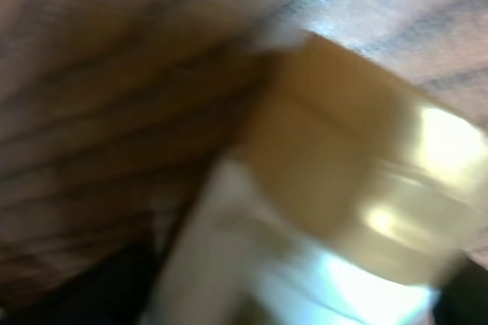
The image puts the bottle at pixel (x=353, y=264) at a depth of 0.07 m.
